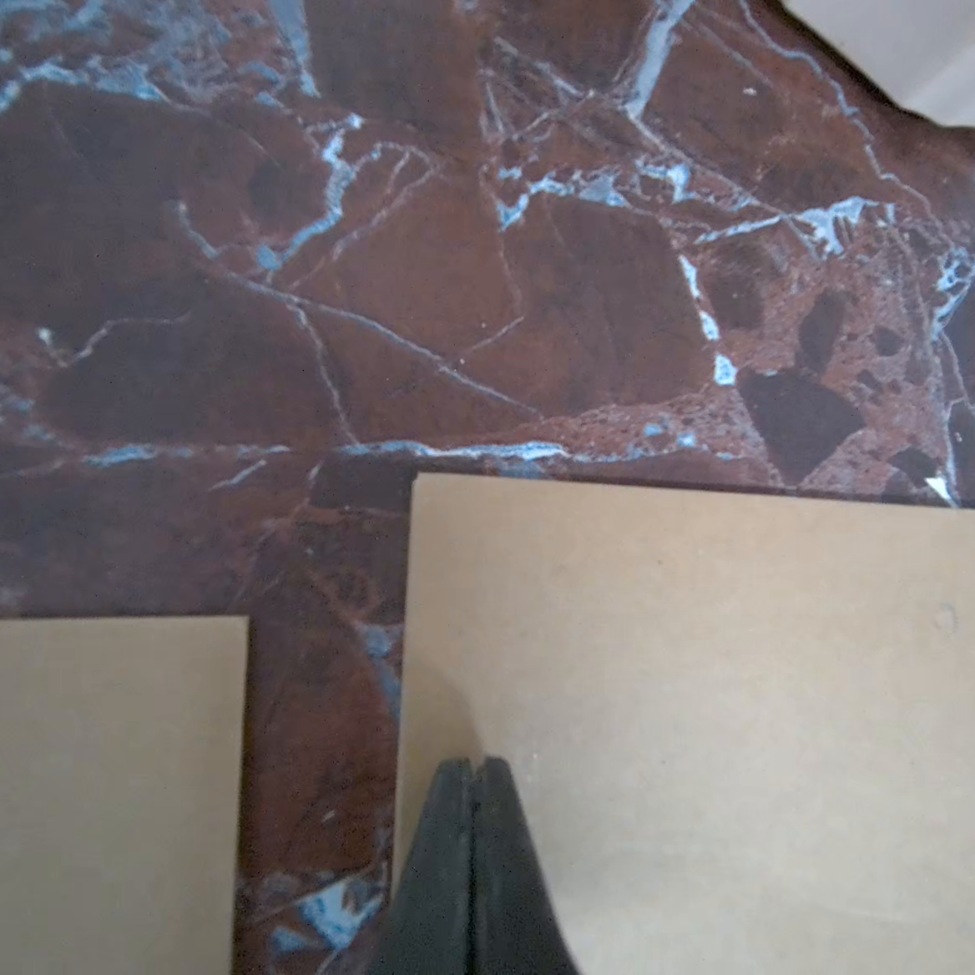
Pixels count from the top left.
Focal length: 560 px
### From the wrist camera, does the paper at (895,740) show up left or right of the gripper? Tell me briefly.
The paper at (895,740)? right.

### fingertips to the paper at (895,740), forward component along the tool axis only? Give it in centimetres. Tell me briefly.
I'd say 1.7cm.

